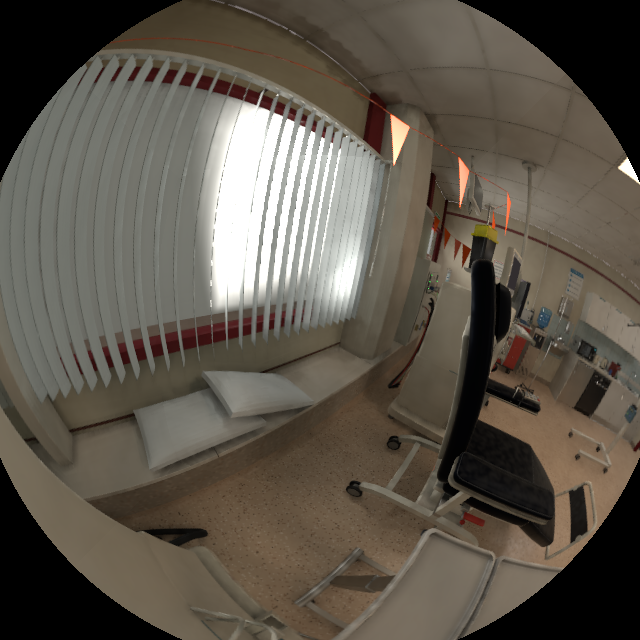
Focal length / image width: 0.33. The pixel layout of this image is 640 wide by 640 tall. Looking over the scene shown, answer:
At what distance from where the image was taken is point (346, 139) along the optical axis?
96.7cm

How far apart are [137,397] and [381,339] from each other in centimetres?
188.7

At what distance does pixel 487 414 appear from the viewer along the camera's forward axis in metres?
1.713

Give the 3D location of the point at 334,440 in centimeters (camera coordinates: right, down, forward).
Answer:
(10.8, 90.1, 139.0)

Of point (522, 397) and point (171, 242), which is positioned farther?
point (522, 397)

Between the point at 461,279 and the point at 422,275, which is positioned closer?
the point at 422,275

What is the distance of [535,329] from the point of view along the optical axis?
2310mm

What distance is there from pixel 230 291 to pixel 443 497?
4.772 feet

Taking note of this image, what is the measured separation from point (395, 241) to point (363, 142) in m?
0.796

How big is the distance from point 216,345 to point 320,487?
1062mm

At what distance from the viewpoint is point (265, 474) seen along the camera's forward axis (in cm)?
103.2

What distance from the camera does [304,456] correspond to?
122.0 cm

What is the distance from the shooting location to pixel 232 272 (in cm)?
100.4

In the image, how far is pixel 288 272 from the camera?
1282 mm

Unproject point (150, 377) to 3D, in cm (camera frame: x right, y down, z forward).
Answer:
(-85.9, 29.2, 79.3)

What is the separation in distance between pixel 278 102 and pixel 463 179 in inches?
40.60

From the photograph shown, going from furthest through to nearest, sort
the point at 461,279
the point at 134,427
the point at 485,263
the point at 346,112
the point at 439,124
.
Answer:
the point at 461,279, the point at 439,124, the point at 346,112, the point at 134,427, the point at 485,263

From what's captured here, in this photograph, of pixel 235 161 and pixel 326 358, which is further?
pixel 326 358

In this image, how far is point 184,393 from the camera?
975mm

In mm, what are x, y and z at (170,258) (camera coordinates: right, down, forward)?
(-661, -272, 737)

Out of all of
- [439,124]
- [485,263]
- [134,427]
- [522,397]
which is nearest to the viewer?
[485,263]

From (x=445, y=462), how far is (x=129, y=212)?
1594 millimetres

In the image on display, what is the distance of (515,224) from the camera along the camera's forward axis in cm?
243.1
